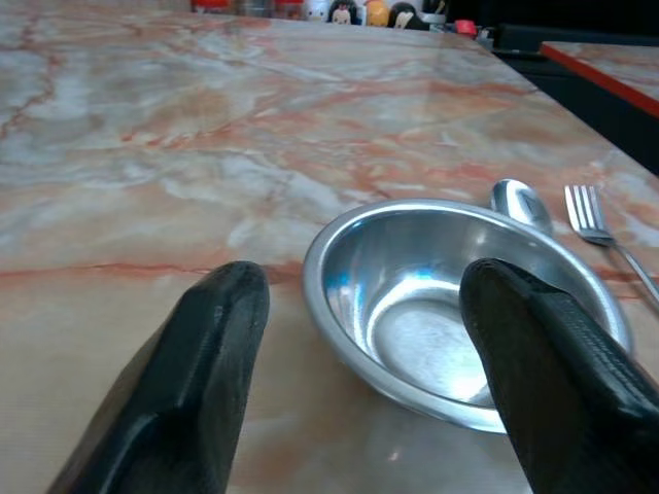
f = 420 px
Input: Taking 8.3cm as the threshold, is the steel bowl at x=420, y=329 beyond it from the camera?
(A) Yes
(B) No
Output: (A) Yes
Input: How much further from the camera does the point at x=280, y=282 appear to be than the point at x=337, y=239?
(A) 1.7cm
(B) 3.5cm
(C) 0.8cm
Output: (B) 3.5cm
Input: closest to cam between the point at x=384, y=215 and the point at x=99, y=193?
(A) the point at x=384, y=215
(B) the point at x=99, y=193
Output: (A) the point at x=384, y=215
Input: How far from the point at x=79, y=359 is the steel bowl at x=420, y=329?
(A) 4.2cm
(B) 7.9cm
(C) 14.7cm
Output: (C) 14.7cm
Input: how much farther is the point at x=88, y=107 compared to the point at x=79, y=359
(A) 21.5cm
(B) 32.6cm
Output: (A) 21.5cm
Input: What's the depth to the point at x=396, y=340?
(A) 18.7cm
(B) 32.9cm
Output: (A) 18.7cm
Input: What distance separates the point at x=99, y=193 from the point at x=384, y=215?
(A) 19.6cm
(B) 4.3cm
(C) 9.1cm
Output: (A) 19.6cm
